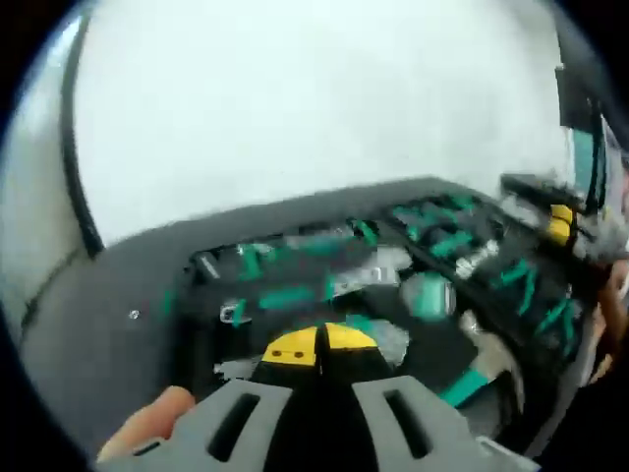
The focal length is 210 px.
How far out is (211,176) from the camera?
18.60 inches

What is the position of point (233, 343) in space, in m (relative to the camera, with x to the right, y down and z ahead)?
(-0.067, 0.084, 0.138)

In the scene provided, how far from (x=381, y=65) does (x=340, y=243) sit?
22.32 inches

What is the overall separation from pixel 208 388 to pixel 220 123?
52.2 cm

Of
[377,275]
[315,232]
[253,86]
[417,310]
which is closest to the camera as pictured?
[417,310]

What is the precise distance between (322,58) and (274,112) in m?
0.204

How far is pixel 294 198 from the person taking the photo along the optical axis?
550 mm

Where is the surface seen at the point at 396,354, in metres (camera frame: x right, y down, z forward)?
(0.054, 0.082, 0.120)

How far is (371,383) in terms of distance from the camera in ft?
0.181

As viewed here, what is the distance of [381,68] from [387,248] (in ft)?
1.835

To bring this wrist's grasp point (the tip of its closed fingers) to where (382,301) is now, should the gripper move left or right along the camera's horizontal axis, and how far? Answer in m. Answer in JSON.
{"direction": "right", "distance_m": 0.058}

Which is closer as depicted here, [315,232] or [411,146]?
[315,232]

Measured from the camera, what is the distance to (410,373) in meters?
0.105

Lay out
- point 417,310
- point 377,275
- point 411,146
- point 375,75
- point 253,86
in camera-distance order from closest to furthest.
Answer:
point 417,310, point 377,275, point 253,86, point 375,75, point 411,146

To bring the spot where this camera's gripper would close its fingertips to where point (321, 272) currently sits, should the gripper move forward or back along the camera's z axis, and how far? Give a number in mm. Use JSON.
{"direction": "forward", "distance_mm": 87}

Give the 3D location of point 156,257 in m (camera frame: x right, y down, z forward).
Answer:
(-0.298, 0.039, 0.298)

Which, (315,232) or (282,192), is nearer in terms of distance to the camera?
(315,232)

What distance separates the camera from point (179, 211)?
1.579ft

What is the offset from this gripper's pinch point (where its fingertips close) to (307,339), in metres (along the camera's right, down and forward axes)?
(-0.003, -0.001, -0.034)

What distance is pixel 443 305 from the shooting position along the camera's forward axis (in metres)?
0.150

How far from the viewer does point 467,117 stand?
0.599 meters

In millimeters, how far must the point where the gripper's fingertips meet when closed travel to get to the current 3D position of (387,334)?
60

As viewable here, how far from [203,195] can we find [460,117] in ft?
3.136

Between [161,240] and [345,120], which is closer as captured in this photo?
[161,240]

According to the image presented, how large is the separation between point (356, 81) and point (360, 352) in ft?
2.017

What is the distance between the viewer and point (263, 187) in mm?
531

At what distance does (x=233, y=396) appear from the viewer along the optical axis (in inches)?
1.87
